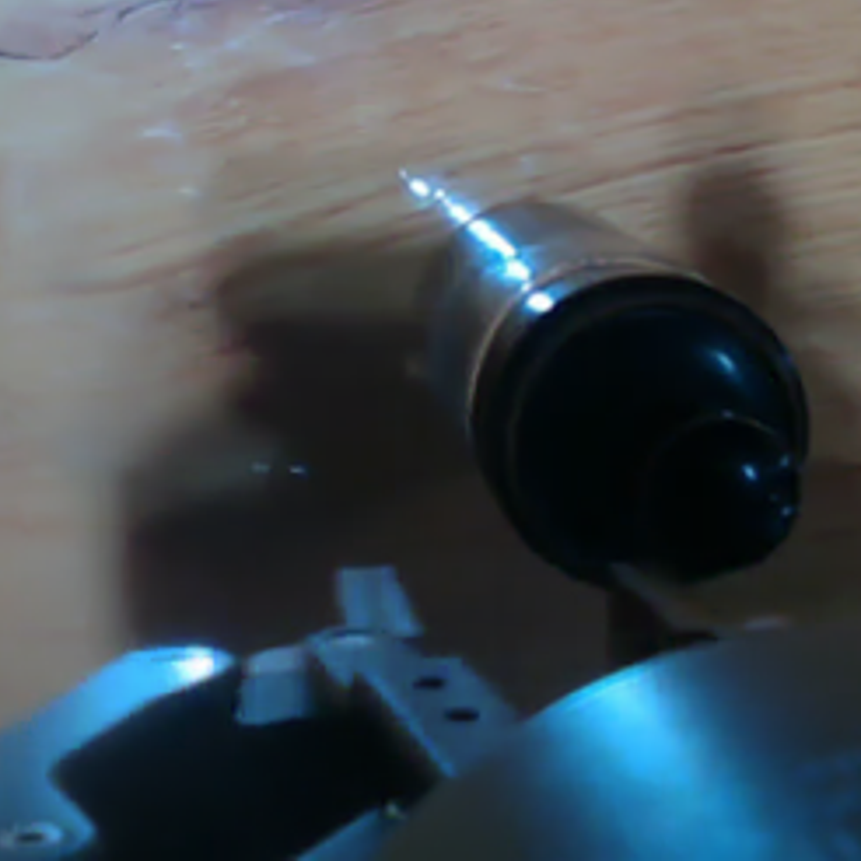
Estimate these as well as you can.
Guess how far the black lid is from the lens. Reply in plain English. The distance from the camera to the black lid is 29.2 cm.
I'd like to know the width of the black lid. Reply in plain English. Edge to edge, the black lid spans 6.4 cm.
